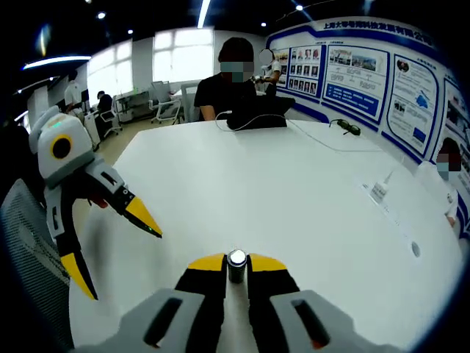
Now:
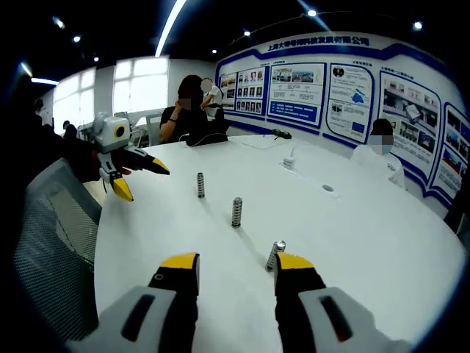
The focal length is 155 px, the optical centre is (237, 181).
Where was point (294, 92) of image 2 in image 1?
[353, 78]
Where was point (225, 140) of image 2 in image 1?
[283, 125]
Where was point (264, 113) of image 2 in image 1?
[319, 96]
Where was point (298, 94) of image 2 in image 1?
[358, 81]
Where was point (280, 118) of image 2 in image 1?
[337, 103]
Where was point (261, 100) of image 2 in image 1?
[316, 80]
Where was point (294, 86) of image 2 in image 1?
[354, 71]
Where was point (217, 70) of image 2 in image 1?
[267, 44]
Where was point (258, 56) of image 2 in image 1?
[313, 34]
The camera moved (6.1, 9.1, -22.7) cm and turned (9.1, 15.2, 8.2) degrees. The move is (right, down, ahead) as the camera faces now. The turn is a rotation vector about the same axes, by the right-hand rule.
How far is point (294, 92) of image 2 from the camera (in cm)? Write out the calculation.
Same point in image 1: (353, 78)
Lens distortion: too large to triangulate
Depth ≈ 212.5 cm
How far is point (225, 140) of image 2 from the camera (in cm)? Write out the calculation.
Same point in image 1: (283, 125)
Lens distortion: too large to triangulate
Depth ≈ 82.8 cm
